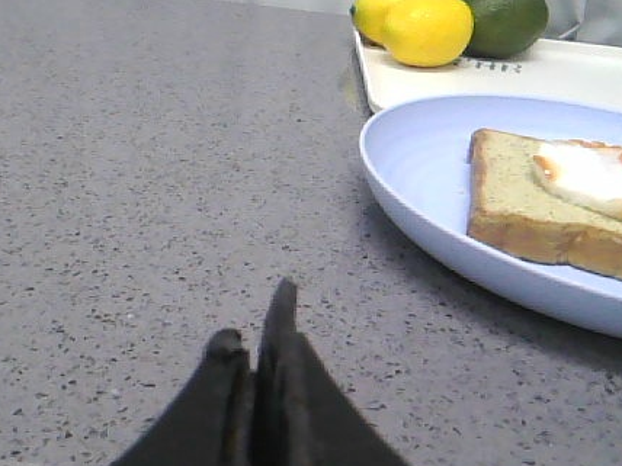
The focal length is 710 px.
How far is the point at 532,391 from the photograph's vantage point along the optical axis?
238mm

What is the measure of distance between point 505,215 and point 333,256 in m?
0.072

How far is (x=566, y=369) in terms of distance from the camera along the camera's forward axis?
0.252m

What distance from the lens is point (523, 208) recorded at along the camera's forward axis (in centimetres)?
30.6

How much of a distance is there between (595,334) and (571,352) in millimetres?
18

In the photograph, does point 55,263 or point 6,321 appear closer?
point 6,321

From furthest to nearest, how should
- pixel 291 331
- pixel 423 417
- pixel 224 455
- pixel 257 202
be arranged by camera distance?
pixel 257 202, pixel 423 417, pixel 291 331, pixel 224 455

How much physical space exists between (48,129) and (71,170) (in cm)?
5.5

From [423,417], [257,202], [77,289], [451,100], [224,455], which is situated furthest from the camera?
[451,100]

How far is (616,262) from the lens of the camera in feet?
0.998

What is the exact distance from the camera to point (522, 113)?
431mm

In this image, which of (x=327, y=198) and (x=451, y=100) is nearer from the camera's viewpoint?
(x=327, y=198)

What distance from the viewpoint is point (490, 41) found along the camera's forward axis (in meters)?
0.610

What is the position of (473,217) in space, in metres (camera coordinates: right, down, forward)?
(0.067, -0.007, 0.300)

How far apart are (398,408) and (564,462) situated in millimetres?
48

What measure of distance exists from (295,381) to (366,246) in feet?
0.711

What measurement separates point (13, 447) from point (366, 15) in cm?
49.5

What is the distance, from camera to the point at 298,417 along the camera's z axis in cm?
8.7

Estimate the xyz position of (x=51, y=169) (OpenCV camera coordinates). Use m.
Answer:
(-0.126, -0.031, 0.340)

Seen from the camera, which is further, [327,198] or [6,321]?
[327,198]

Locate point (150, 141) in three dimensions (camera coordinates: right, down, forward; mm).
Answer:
(-88, -50, 385)

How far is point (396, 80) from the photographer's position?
1.777ft

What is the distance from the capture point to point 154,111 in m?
0.429
